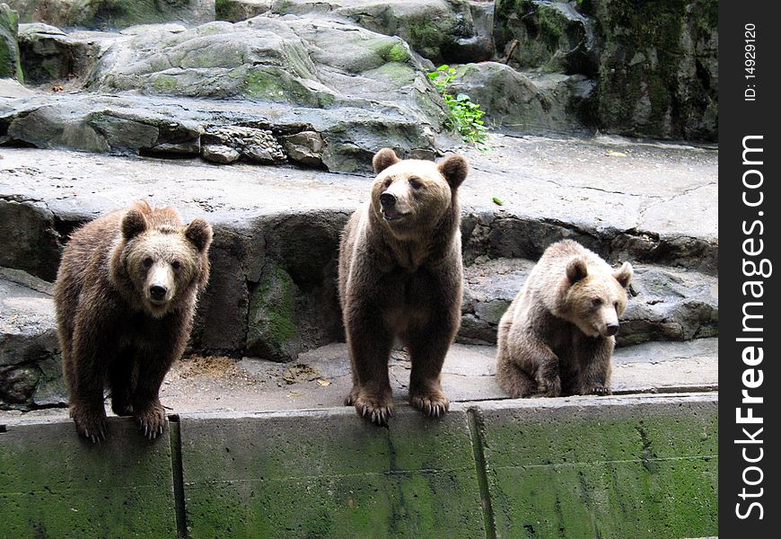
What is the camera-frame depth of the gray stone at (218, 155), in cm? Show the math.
Edge pixels: (201, 152), (240, 156)
Actual size across the line of sight ≈ 37.7 cm
Size in the image = √((240 − 201)² + (156 − 152)²) = 39 px
Focal length ≈ 900 px
Depth = focal length × actual size / size in the image = 900 × 37.7 / 39 = 870.0 cm
